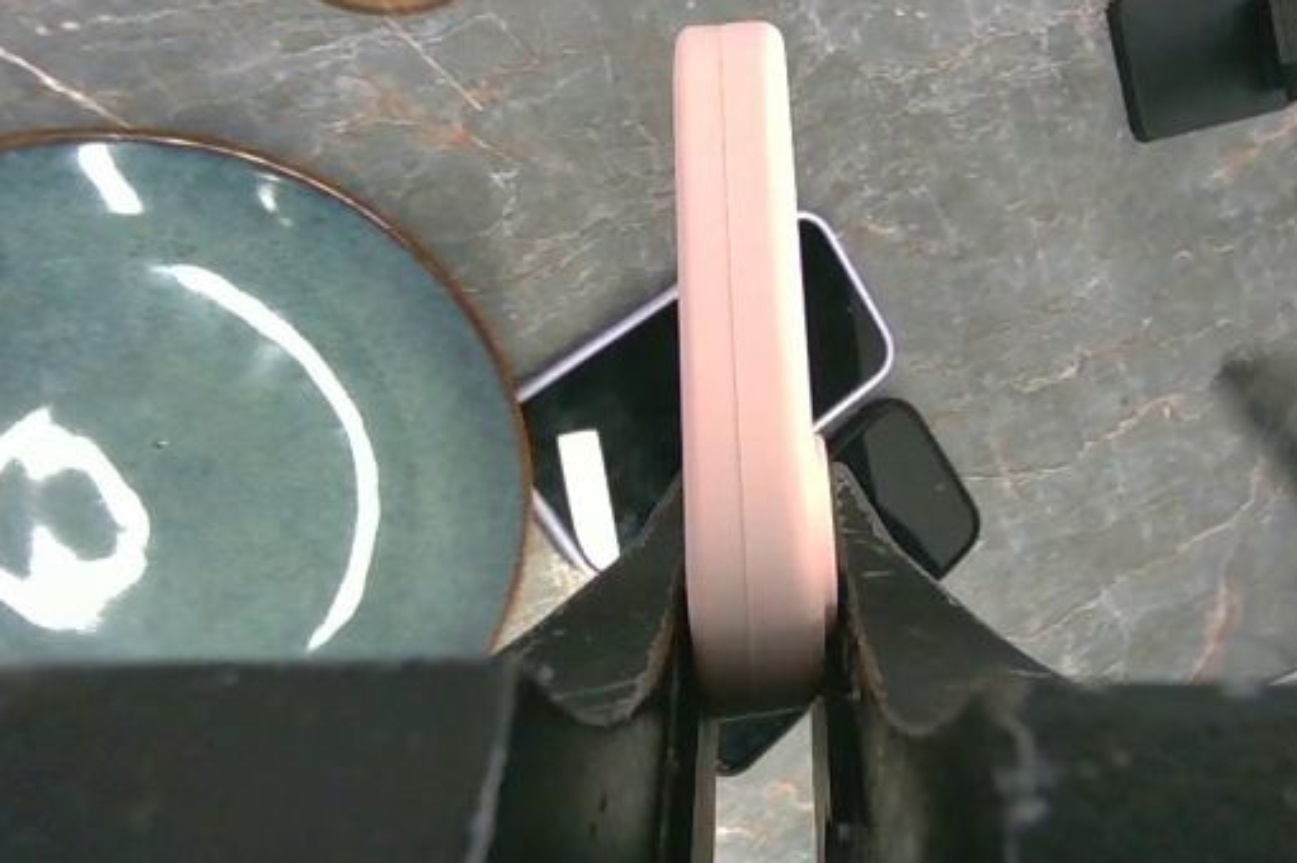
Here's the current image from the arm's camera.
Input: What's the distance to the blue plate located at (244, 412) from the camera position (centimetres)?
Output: It's about 29.7 cm away.
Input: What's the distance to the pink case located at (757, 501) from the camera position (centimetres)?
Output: It's about 9.2 cm away.
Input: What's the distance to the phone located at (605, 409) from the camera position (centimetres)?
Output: It's about 34.6 cm away.
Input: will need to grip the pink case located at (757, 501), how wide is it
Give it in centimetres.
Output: Roughly 1.2 cm.
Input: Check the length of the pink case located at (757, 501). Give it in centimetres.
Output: Roughly 6.9 cm at its longest.
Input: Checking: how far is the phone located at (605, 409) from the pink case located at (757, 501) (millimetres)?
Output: Around 261 mm.
